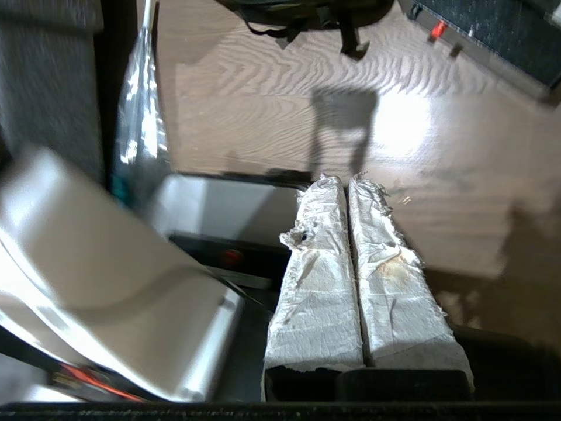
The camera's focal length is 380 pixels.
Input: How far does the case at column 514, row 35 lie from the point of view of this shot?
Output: 480 millimetres
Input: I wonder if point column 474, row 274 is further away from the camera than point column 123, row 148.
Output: nope
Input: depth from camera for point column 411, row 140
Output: 697 millimetres
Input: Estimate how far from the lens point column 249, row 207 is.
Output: 578 millimetres
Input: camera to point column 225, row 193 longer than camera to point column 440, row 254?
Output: nope
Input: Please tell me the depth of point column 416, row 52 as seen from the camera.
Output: 669 millimetres
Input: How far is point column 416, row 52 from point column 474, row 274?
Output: 427 millimetres
